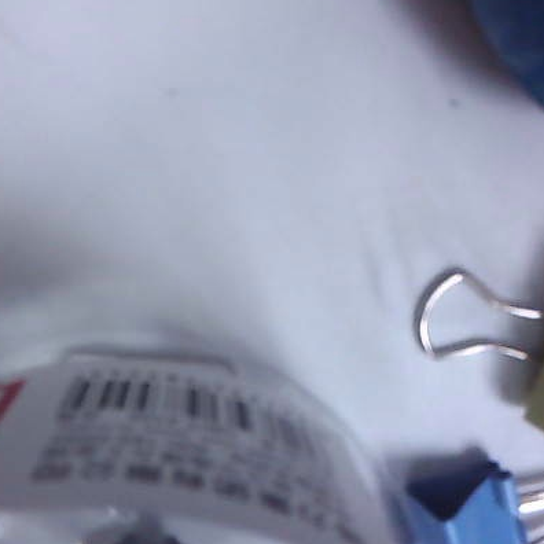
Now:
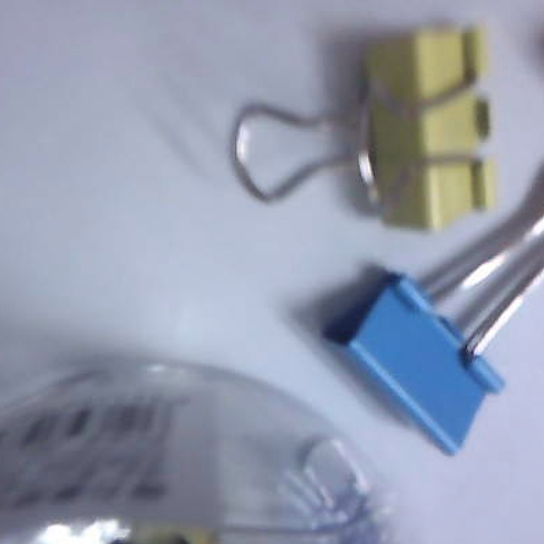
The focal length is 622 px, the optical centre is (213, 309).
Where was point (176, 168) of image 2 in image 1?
[363, 291]
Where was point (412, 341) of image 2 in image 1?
[491, 533]
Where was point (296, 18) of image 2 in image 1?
[536, 215]
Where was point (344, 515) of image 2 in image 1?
out of view
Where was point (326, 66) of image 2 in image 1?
[538, 267]
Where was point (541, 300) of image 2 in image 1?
out of view
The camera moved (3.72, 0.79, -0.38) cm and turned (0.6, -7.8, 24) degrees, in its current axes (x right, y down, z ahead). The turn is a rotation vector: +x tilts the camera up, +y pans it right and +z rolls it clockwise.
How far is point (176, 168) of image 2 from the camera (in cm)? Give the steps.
Match in image 1: (363, 291)
Lens distortion: small
Corrected for the turn = (363, 291) rotated by (-0.6, 7.8, -24) degrees = (433, 217)
Disparity in x = 433 - 176 = 257 px
Pixels from centre = 433 - 213 = 220 px
Depth = (focal length * move right - pixels from centre * move ahead) / disparity = (622 * 3.72 - 220 * (-0.38)) / 257 = (2313.84 - (-83.6)) / 257 = 2397.44 / 257 = 9.3 cm
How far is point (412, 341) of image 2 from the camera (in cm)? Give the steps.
Match in image 1: (491, 533)
Lens distortion: small
Corrected for the turn = (491, 533) rotated by (-0.6, 7.8, -24) degrees = (676, 397)
Disparity in x = 676 - 412 = 264 px
Pixels from centre = 676 - 213 = 463 px
Depth = (focal length * move right - pixels from centre * move ahead) / disparity = (622 * 3.72 - 463 * (-0.38)) / 264 = (2313.84 - (-175.94)) / 264 = 2489.78 / 264 = 9.4 cm
